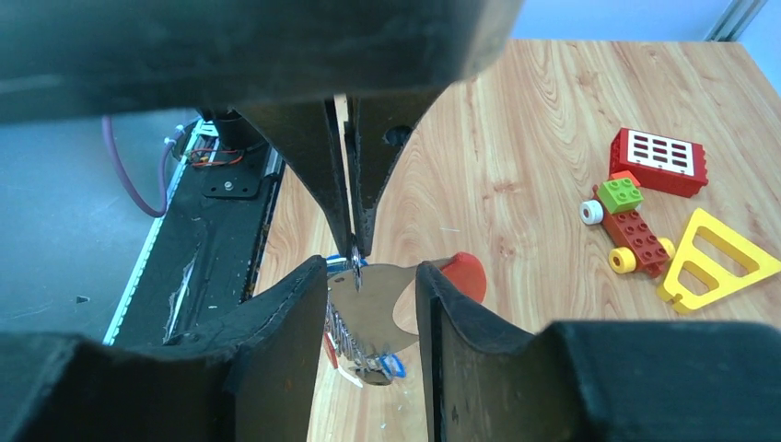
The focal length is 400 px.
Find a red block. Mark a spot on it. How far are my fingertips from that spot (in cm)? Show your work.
Where the fingertips would meet: pixel (370, 266), depth ~ 14.9 cm
Red block: pixel (662, 160), depth ~ 47.3 cm
Ahead = object depth - fingertip depth = 47.3 - 14.9 = 32.4 cm
Right of the fingertips ~ 33.9 cm
Down from the fingertips ~ -8.8 cm
Distance = sqrt(ahead**2 + right**2 + down**2) = sqrt(32.4**2 + 33.9**2 + (-8.8)**2) = 47.7 cm
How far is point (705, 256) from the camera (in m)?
0.421
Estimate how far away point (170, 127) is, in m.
0.559
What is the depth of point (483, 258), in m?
0.442
